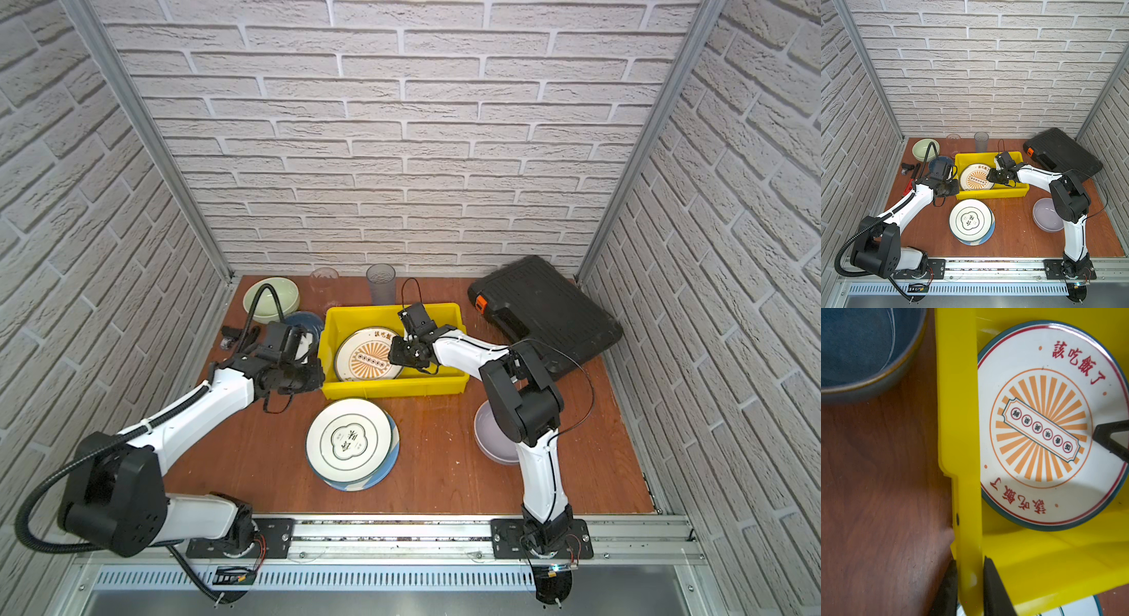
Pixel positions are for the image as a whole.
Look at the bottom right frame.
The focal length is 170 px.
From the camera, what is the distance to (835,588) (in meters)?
0.146

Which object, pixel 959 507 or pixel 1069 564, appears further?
pixel 1069 564

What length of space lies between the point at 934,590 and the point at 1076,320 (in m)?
0.318

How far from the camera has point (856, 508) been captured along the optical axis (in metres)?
0.154

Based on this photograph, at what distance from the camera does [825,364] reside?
5.75 inches

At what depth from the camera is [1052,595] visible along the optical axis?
10.0 centimetres

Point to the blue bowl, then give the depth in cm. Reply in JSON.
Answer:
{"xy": [822, 348], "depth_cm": 14.6}

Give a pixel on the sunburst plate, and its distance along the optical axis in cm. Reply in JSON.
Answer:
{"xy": [1049, 425], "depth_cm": 20.7}

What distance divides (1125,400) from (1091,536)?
0.154m

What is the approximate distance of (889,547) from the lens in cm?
16.1

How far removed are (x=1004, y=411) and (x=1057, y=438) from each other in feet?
0.243

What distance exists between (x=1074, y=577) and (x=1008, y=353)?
19.2 centimetres

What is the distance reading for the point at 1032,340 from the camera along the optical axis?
0.189 m

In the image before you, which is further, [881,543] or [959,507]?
[881,543]

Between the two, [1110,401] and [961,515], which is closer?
[961,515]

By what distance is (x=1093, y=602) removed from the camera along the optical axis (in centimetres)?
22.1

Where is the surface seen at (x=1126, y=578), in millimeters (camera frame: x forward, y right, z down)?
(121, 107, 77)

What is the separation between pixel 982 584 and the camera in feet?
0.283

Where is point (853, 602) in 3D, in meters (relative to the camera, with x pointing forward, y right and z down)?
(0.150, -0.110, 0.119)
